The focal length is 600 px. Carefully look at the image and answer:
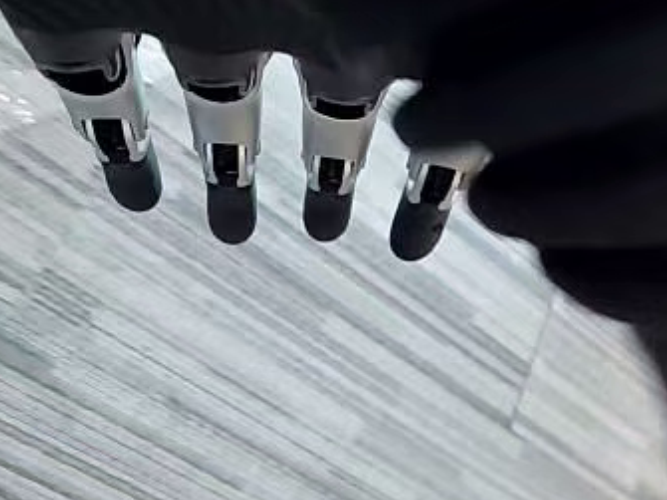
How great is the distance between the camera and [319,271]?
722mm

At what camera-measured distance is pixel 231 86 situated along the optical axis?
15.0 cm

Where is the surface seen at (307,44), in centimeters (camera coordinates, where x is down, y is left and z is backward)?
(-2.3, 0.3, -7.2)

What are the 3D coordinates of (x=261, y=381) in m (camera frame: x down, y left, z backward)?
(0.143, 0.078, -0.644)

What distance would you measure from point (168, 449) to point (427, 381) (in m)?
0.32

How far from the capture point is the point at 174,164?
27.19 inches

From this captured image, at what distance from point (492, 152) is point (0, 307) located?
586mm

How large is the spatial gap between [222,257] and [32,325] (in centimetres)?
19.9

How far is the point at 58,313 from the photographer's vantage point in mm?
584

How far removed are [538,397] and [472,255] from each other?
21.7 centimetres

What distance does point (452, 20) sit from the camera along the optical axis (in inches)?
2.86

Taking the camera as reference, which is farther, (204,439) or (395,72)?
(204,439)

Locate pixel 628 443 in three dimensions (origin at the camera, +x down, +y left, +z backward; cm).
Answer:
(28.4, -43.8, -84.3)

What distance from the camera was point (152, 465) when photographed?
0.57 meters

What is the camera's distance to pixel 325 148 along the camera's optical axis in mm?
178

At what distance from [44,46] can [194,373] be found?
561 millimetres

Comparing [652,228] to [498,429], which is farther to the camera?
[498,429]

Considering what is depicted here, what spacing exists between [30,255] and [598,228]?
60.5 centimetres

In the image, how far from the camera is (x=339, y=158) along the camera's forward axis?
18.1cm

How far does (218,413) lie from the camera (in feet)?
2.00

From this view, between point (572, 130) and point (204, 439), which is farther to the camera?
point (204, 439)

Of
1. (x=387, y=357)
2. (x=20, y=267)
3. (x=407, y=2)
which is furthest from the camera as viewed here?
(x=387, y=357)

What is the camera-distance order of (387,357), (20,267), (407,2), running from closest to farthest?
1. (407,2)
2. (20,267)
3. (387,357)
